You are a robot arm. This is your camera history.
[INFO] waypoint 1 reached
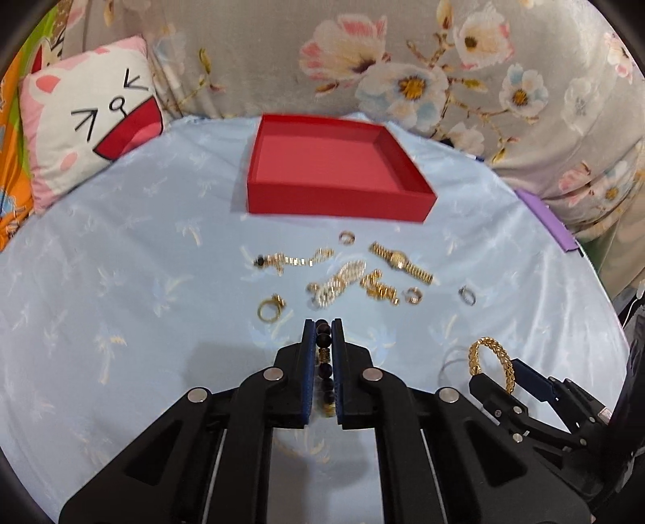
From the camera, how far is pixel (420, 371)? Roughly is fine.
about 183 millimeters

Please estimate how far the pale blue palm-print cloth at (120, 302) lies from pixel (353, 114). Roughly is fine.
about 565 millimeters

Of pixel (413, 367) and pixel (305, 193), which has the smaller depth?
pixel (413, 367)

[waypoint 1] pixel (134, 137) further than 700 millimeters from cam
no

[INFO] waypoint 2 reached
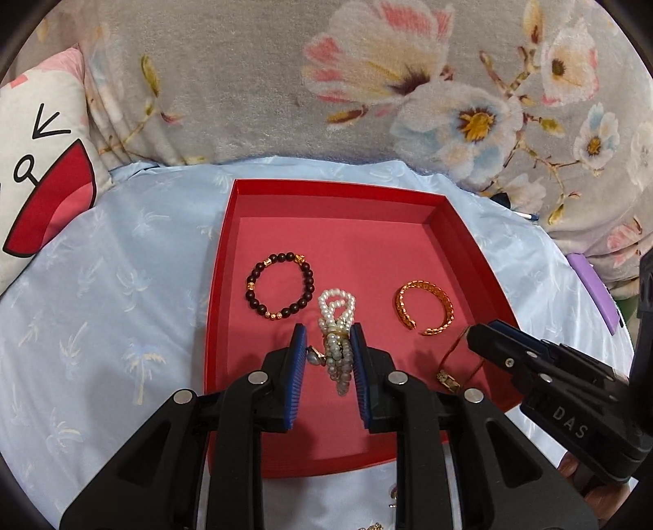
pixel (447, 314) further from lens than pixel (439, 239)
no

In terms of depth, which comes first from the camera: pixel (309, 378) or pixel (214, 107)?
pixel (309, 378)

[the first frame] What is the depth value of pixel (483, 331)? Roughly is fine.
about 219 millimeters

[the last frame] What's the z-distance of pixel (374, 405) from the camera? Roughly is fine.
about 68 millimeters

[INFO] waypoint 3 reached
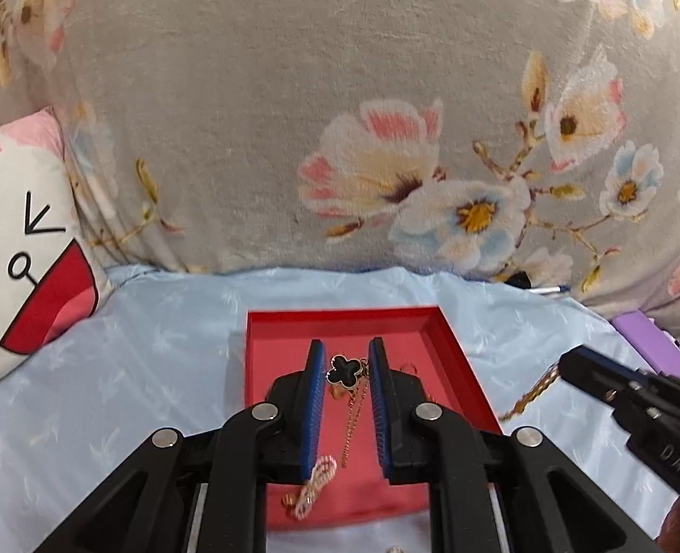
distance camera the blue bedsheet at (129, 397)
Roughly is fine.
about 301 millimeters

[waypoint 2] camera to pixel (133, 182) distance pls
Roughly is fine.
about 274 millimeters

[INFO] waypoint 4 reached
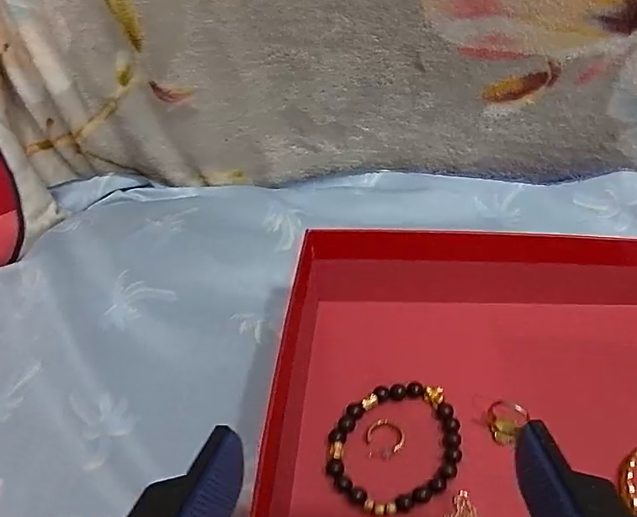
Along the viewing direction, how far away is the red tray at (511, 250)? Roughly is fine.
about 256 millimeters

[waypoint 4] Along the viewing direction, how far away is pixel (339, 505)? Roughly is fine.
about 194 millimeters

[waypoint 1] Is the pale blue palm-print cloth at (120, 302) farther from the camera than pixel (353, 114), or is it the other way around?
pixel (353, 114)

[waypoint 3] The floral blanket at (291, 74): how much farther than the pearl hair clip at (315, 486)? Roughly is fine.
about 60 millimeters

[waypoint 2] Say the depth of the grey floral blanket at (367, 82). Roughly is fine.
about 257 millimeters

